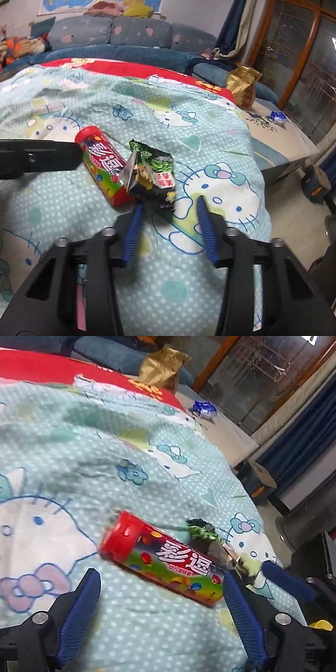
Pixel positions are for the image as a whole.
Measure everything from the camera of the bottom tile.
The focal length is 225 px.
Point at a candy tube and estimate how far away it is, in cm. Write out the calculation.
Pixel: (162, 564)
Edge pixels: (154, 582), (177, 540)
Size in the image = √((177 - 154)² + (582 - 540)²) = 48 px
True size ≈ 3.3 cm
Depth = focal length × true size / size in the image = 225 × 3.3 / 48 = 15.5 cm
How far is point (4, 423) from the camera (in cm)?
13.9
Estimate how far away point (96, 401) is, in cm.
20.7
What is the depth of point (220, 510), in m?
0.241
